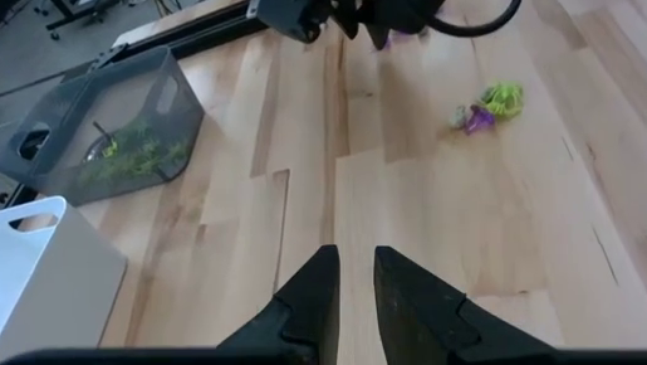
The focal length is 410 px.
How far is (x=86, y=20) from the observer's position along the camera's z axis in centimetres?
400.7

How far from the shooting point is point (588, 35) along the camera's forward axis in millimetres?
344

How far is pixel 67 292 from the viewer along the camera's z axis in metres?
0.302

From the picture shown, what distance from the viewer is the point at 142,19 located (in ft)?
11.368

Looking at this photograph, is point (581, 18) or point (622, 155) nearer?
point (622, 155)

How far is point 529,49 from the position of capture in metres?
0.358

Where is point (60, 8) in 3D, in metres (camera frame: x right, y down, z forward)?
(-2.502, -1.656, 3.856)

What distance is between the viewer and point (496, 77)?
13.85 inches

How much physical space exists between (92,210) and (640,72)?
525 millimetres

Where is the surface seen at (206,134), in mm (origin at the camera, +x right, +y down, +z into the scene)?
(-132, -54, 459)

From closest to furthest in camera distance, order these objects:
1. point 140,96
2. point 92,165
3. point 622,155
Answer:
point 622,155 → point 92,165 → point 140,96

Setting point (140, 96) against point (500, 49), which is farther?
point (140, 96)

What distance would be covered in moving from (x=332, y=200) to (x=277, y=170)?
74mm

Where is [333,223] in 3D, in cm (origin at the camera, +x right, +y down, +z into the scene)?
(0.8, 3.2, 31.6)

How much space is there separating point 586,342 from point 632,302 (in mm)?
33

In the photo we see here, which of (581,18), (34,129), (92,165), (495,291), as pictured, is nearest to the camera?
(495,291)

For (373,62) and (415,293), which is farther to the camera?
(373,62)

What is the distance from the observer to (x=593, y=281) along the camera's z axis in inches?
8.86

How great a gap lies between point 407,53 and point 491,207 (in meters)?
0.207

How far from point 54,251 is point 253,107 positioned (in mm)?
242

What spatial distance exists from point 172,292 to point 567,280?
0.283m

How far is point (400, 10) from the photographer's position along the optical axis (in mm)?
307

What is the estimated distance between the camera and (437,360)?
0.207 feet
